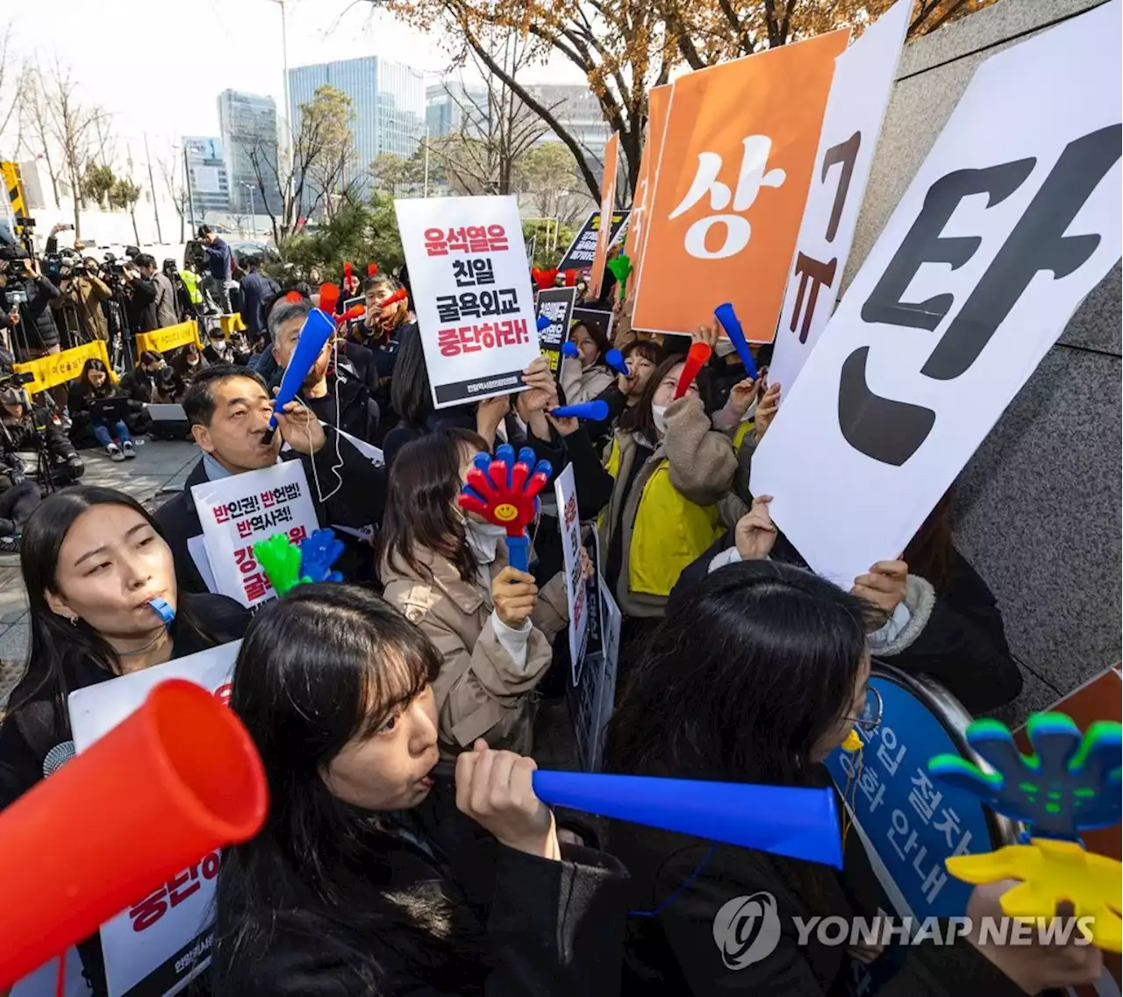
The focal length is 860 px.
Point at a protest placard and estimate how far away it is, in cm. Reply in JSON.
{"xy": [733, 188], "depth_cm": 242.6}
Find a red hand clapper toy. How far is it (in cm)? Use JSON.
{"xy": [506, 495], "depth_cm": 170.0}
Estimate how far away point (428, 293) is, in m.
2.36
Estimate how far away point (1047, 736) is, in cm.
85.9
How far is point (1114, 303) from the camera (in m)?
1.61
